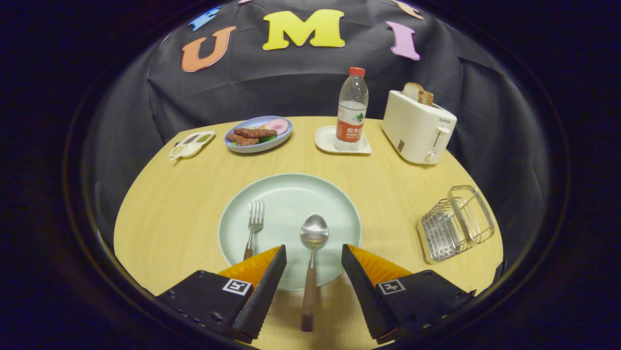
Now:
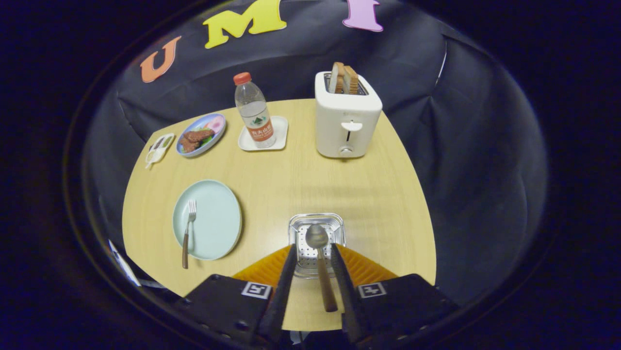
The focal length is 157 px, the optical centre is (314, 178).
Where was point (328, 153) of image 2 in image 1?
[414, 159]
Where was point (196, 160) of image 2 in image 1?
[254, 158]
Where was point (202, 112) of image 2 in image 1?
[246, 117]
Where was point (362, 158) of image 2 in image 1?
[436, 166]
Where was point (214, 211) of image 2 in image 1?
[302, 214]
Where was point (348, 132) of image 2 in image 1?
[437, 137]
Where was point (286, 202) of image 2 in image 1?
[395, 202]
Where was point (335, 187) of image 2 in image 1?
[427, 188]
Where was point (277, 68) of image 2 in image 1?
[336, 85]
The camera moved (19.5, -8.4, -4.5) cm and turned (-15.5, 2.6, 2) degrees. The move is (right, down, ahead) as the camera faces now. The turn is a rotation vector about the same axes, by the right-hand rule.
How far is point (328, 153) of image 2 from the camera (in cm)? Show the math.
In image 1: (414, 159)
Lens distortion: too large to triangulate
Estimated depth ≈ 34.9 cm
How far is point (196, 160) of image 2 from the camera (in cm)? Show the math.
In image 1: (254, 158)
Lens distortion: too large to triangulate
Estimated depth ≈ 37.6 cm
